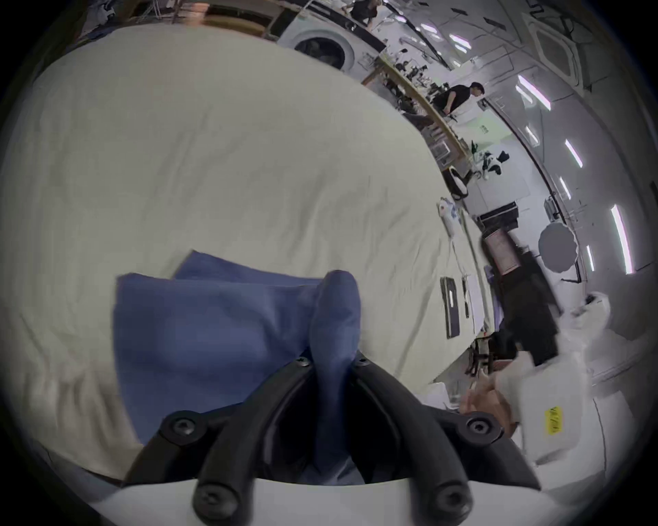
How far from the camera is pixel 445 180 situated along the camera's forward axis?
10.502ft

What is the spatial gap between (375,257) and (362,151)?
0.846 feet

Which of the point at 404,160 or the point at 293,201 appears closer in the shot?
the point at 293,201

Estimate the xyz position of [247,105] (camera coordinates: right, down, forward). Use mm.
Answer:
(-136, -262, 236)

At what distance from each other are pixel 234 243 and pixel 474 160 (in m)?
4.516

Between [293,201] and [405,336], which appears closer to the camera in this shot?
[293,201]

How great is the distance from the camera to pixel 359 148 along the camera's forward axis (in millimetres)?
390

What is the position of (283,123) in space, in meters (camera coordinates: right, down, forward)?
(-0.077, -0.239, 0.272)

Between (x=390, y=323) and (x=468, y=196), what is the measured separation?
16.009 feet

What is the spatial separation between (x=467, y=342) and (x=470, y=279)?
23.9 centimetres

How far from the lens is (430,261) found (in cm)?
43.8

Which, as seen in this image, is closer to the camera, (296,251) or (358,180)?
(296,251)

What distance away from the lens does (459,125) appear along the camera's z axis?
11.378 ft

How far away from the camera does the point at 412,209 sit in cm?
45.6

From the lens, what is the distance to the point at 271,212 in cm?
22.0

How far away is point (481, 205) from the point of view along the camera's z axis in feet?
11.503

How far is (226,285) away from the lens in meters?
0.159

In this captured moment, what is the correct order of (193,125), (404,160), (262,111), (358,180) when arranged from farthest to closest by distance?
(404,160) → (358,180) → (262,111) → (193,125)

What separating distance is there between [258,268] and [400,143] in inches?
27.02

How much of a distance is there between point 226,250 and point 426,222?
491mm

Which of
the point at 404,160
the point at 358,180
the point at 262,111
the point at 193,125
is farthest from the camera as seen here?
the point at 404,160

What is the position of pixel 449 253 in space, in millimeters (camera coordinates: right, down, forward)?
(376, -32, 539)

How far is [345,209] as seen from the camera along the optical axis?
0.987 ft
